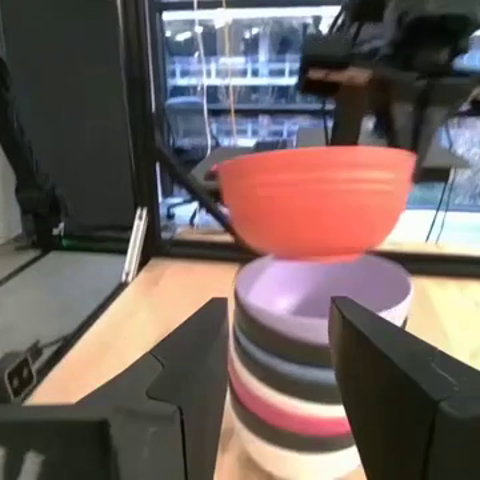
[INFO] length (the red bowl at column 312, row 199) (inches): 4.5
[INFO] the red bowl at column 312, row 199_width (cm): 7.1
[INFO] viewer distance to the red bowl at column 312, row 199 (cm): 25.3
